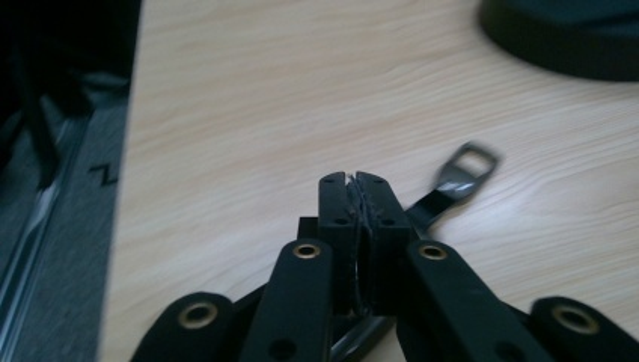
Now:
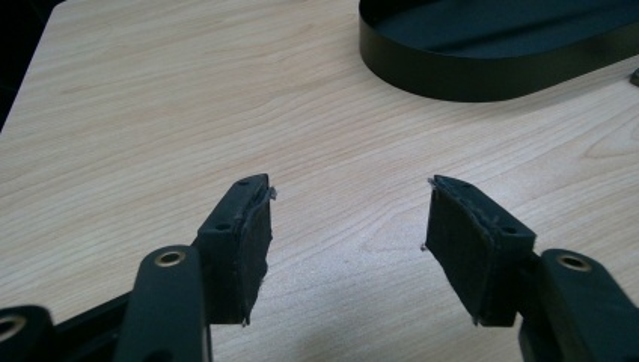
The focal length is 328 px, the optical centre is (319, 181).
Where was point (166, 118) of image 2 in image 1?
[293, 77]
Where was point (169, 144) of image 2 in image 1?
[303, 101]
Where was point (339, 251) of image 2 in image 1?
[499, 210]
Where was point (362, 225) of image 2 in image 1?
[517, 189]
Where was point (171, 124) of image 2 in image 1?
[299, 83]
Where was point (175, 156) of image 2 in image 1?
[312, 113]
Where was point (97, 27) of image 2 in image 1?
out of view
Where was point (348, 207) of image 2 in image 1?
[500, 172]
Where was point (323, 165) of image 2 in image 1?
[465, 131]
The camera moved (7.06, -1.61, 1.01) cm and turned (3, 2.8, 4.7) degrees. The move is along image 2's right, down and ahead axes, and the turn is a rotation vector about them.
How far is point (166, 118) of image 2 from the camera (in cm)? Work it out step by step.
Same point in image 1: (293, 77)
Lens distortion: small
Without the rotation = (293, 77) rotated by (-3, -2.8, -4.7) degrees = (270, 98)
Parallax in x = 270 - 166 = 104 px
Pixels from centre = 270 - 319 = -49 px
Depth = (focal length * move right - pixels from centre * move ahead) / parallax = (328 * 7.06 - (-49) * 1.01) / 104 = (2315.68 - (-49.49)) / 104 = 2365.17 / 104 = 22.7 cm
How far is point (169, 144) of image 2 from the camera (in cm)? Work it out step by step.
Same point in image 1: (303, 101)
Lens distortion: small
Without the rotation = (303, 101) rotated by (-3, -2.8, -4.7) degrees = (281, 121)
Parallax in x = 281 - 169 = 112 px
Pixels from centre = 281 - 319 = -38 px
Depth = (focal length * move right - pixels from centre * move ahead) / parallax = (328 * 7.06 - (-38) * 1.01) / 112 = (2315.68 - (-38.38)) / 112 = 2354.06 / 112 = 21.0 cm
